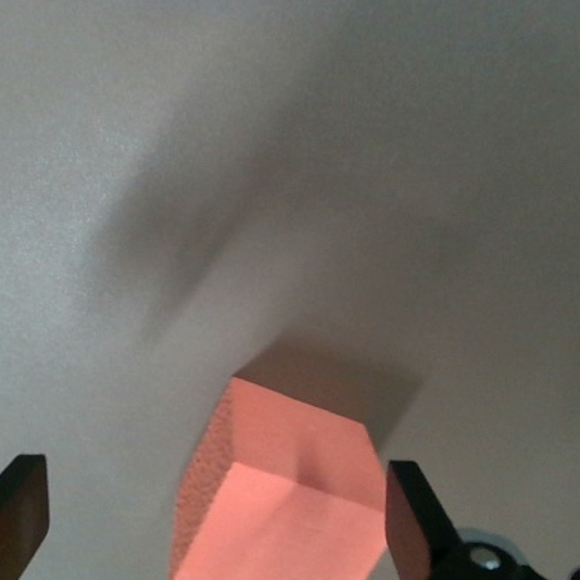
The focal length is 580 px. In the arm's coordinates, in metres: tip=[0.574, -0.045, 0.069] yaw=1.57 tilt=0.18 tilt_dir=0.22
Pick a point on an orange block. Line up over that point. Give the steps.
Orange block: pixel (281, 497)
Going straight down, the gripper lands at: (220, 375)
Error right in the image ~ 0.020 m
Error up in the image ~ -0.018 m
Image right, in the arm's axes = (cos(yaw), sin(yaw)) = (cos(1.57), sin(1.57)) = (0.001, 1.000)
Image up, in the arm's axes = (-sin(yaw), cos(yaw)) = (-1.000, 0.001)
Move = error right * image right + error up * image up = 0.020 * (0.001, 1.000) + (-0.018) * (-1.000, 0.001) = (0.018, 0.020) m
New position = tip + move = (0.574, -0.045) + (0.018, 0.020) = (0.592, -0.025) m
Length of the move = sqrt(0.018**2 + 0.020**2) = 0.027 m
Already lined up (within 0.02 m)? 0.027 >= 0.02, so no
